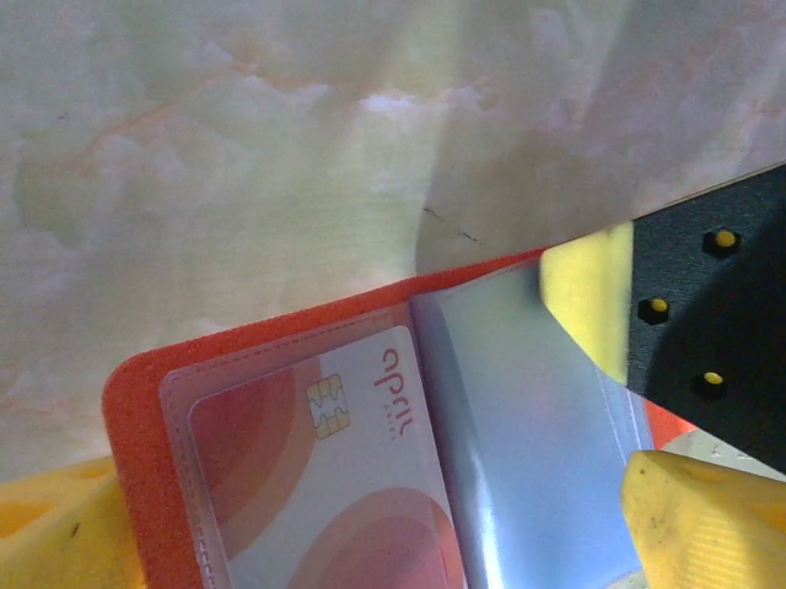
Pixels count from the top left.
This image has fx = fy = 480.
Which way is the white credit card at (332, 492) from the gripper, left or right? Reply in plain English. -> It's left for the white credit card at (332, 492).
